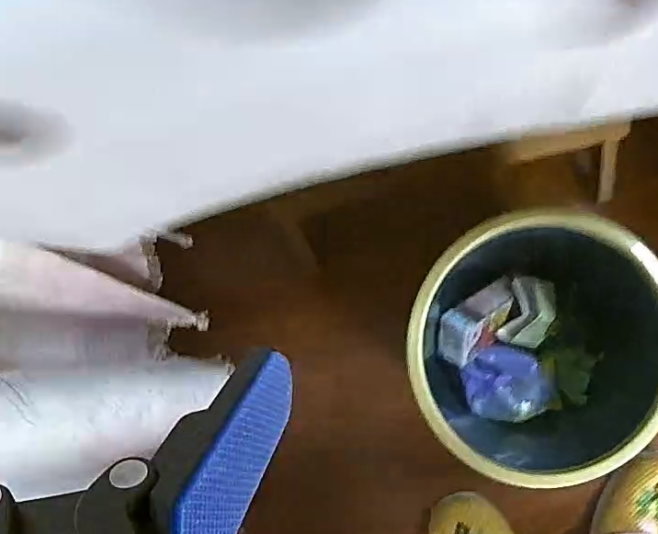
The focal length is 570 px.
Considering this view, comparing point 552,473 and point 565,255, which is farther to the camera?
point 565,255

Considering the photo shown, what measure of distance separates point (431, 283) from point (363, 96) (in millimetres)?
304

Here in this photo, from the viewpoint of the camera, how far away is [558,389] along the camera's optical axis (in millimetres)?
593

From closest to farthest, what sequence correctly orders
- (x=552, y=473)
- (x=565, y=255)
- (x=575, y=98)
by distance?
1. (x=575, y=98)
2. (x=552, y=473)
3. (x=565, y=255)

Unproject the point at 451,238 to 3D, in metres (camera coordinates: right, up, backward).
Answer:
(0.148, 0.034, -0.677)

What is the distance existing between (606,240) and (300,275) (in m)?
0.372

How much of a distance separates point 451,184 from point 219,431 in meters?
0.629

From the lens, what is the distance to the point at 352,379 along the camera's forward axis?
0.679 meters

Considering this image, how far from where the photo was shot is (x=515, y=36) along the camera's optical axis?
136mm

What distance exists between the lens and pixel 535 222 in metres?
0.449

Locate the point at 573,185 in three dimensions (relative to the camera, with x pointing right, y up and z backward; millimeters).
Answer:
(302, 100, -658)

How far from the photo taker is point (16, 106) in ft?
0.438

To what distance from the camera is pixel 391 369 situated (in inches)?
26.46

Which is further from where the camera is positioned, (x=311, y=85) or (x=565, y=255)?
(x=565, y=255)

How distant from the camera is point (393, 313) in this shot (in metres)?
0.679

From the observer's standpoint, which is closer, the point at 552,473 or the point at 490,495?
the point at 552,473

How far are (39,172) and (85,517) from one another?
0.438 feet

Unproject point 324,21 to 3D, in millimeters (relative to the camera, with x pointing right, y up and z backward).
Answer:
(-3, 56, -124)

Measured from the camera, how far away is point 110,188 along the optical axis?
0.194 meters

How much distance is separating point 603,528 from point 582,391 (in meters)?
0.184

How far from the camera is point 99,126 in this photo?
0.154 metres

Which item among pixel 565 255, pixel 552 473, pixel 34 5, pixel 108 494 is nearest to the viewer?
pixel 108 494

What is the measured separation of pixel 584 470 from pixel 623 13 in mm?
377
